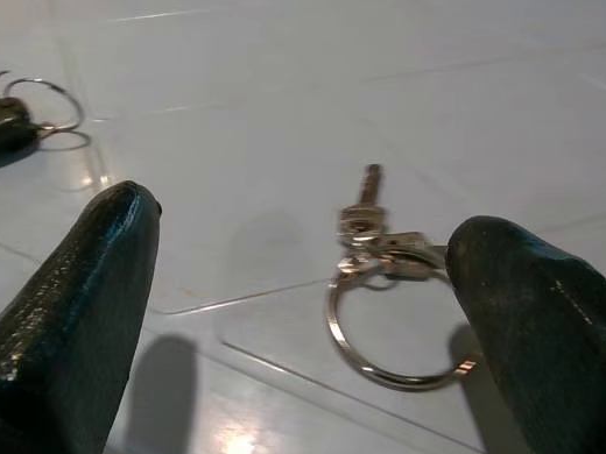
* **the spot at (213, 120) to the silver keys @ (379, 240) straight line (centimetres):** 8.8
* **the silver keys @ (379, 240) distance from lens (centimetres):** 14.0
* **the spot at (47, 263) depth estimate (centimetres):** 6.7
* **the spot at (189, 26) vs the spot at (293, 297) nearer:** spot at (293, 297)
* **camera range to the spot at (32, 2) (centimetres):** 28.0
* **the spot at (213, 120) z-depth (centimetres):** 18.6
